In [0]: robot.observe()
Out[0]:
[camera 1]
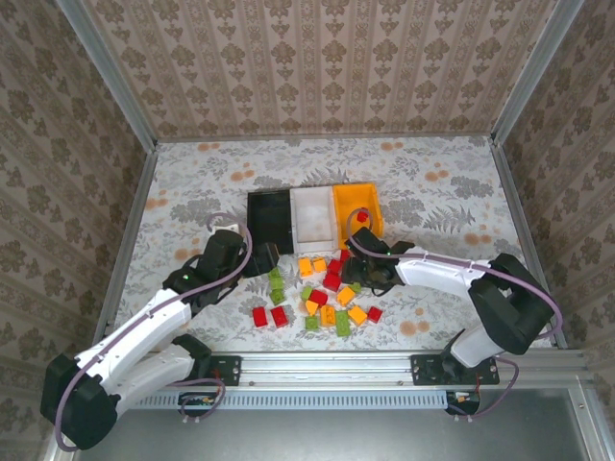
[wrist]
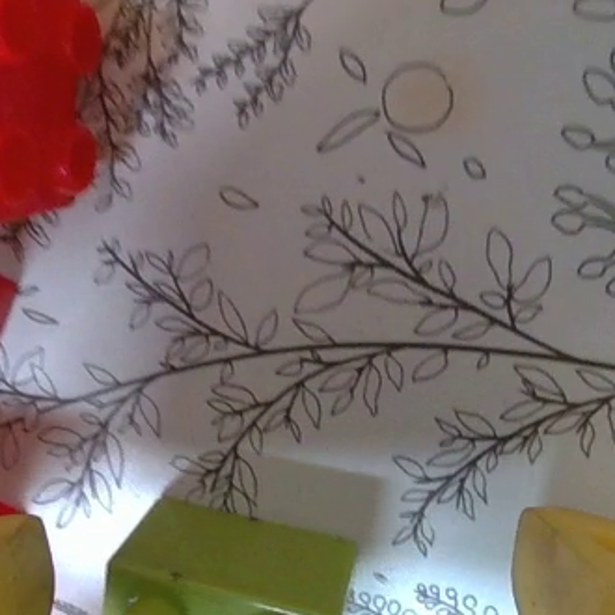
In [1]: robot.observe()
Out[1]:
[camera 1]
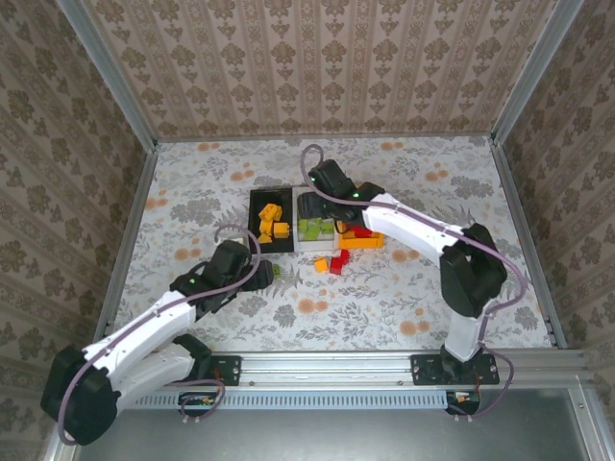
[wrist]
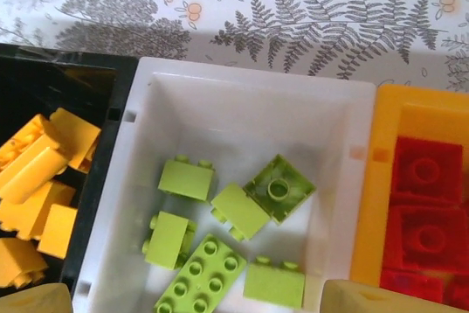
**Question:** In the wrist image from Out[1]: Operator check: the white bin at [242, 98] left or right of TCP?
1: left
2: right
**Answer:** 2

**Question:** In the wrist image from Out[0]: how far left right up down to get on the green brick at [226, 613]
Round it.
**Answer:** 0.01 m left / 0.01 m down

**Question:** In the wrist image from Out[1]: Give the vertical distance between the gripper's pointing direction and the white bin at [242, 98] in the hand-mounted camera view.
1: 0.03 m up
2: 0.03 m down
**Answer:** 1

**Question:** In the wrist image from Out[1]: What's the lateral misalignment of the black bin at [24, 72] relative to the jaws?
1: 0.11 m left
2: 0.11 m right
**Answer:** 1

